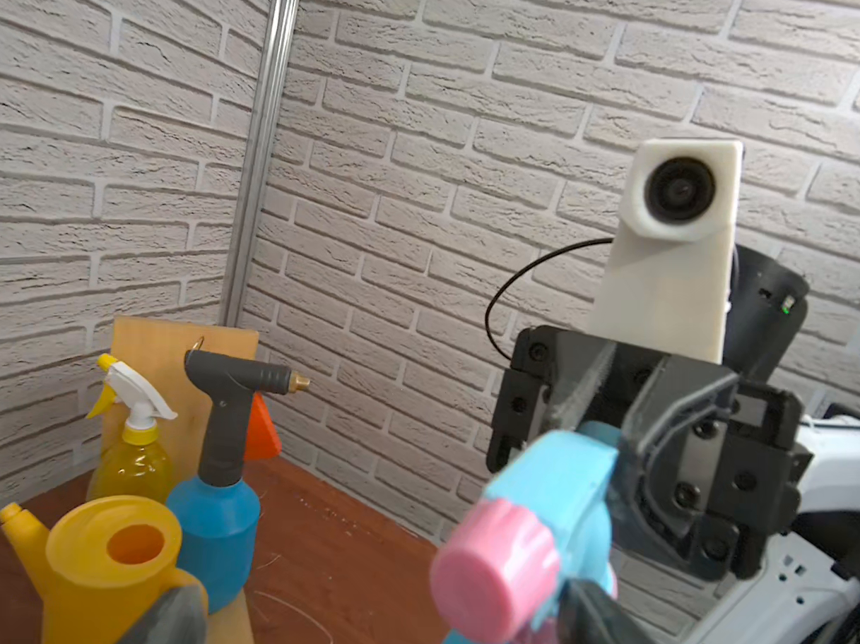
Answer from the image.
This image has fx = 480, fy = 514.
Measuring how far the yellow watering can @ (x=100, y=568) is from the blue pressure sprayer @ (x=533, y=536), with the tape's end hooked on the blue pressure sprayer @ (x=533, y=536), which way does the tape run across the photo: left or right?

left

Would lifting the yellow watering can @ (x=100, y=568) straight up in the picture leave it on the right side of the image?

no

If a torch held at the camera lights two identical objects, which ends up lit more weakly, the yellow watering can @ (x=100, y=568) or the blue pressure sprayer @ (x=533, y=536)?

the yellow watering can

